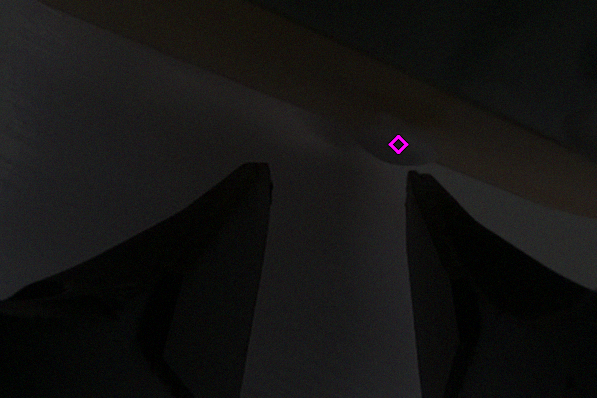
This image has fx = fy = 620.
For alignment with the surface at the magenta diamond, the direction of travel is right.
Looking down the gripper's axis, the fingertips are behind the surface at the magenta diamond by 0.008 meters.
